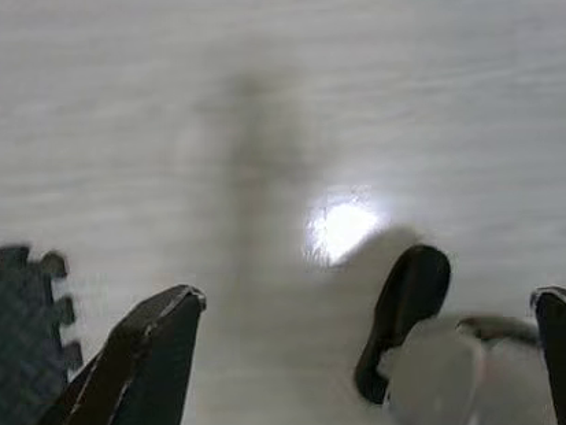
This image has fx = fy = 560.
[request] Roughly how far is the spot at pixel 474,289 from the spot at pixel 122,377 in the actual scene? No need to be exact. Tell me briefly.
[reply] ~24 inches
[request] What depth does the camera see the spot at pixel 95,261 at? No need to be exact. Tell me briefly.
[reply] It's roughly 26 inches from the lens.
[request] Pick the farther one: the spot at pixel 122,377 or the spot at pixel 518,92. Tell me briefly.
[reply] I think the spot at pixel 518,92.
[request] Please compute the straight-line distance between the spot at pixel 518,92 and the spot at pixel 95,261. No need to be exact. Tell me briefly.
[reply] Straight line: 21 inches.
